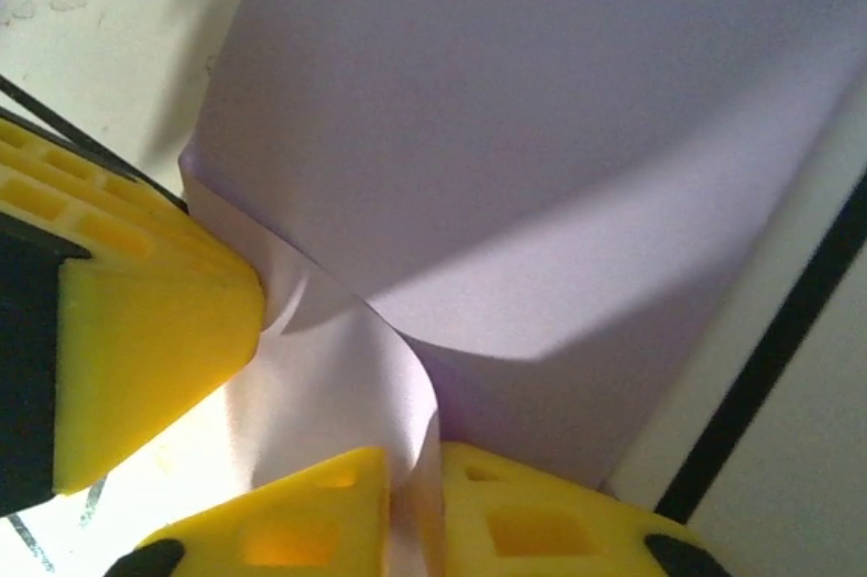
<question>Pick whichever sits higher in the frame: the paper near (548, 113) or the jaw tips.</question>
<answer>the paper near (548, 113)</answer>
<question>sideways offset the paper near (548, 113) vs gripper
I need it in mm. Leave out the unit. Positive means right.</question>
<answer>20</answer>
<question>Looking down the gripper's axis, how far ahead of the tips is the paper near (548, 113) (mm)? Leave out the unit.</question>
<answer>19</answer>
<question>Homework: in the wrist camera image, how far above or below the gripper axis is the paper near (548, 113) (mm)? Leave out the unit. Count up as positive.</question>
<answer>52</answer>
